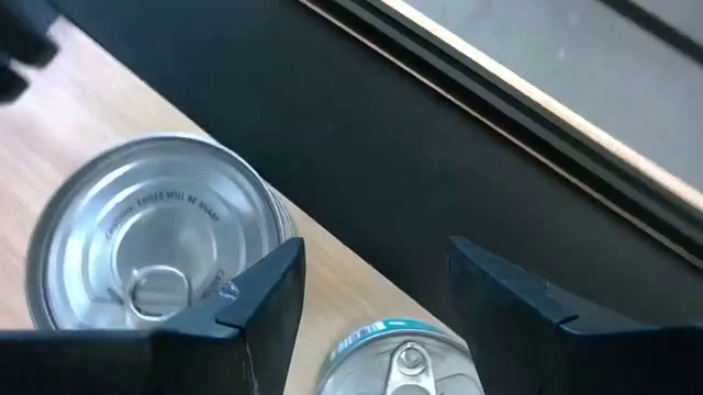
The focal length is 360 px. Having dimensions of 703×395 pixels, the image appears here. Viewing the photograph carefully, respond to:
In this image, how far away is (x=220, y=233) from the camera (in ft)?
0.465

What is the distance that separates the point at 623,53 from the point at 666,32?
0.562 feet

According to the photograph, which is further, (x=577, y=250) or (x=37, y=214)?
(x=577, y=250)

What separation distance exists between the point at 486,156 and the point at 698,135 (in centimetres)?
135.6

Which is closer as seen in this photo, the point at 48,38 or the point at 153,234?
the point at 153,234

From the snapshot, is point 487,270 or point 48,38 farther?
point 48,38

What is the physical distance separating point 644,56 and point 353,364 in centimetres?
150.8

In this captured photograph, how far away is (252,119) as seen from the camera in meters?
0.239

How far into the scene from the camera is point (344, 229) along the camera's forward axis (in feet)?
0.741

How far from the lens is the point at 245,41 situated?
25.0 centimetres

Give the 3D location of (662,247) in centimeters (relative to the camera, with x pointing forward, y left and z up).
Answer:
(22.8, -20.4, -3.2)

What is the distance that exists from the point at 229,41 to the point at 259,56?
0.084 feet

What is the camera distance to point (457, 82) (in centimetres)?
23.0

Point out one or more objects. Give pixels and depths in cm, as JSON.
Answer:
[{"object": "teal-rimmed can", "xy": [401, 362], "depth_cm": 14.3}, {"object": "silver can", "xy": [155, 252], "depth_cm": 14.1}]

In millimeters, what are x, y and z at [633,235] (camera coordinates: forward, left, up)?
(229, -185, -25)

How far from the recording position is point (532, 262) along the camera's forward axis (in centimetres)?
22.4

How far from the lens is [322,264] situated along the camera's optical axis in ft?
0.587

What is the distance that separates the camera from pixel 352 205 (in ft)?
0.751
